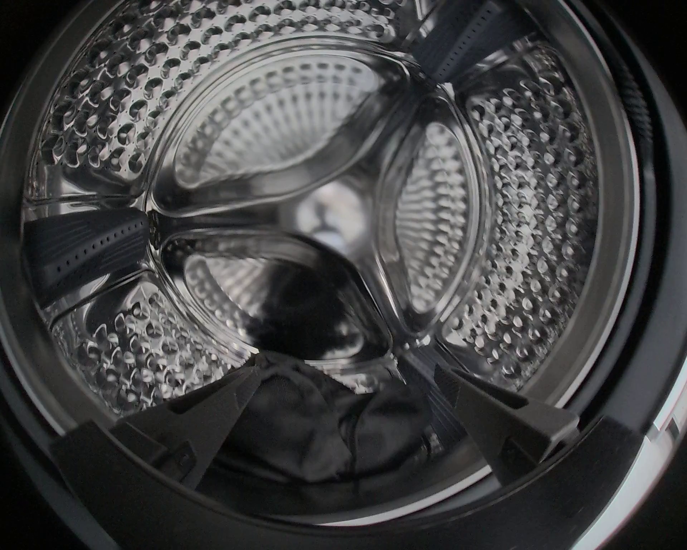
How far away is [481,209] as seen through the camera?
0.209 metres

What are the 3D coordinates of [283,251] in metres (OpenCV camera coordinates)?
(-0.072, -0.028, 0.219)

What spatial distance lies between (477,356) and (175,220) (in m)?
0.428

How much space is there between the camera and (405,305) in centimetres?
27.2

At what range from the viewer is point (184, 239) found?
0.197 m

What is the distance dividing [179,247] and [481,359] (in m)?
0.419

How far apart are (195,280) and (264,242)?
4.40 inches

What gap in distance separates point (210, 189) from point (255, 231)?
7.9cm

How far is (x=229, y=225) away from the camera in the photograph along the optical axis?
20.3 cm

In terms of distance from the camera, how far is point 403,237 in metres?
0.247

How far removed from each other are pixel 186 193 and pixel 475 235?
390 millimetres

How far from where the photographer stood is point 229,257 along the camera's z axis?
0.710ft

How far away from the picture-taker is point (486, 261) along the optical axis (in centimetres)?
21.7

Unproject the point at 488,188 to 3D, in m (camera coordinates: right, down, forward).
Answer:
(0.189, -0.111, 0.189)

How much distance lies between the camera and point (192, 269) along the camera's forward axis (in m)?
0.208

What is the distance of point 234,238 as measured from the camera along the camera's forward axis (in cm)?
21.0

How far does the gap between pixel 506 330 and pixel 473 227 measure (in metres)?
0.142

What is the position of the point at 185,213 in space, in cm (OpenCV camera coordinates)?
(-20.2, -7.9, 18.7)
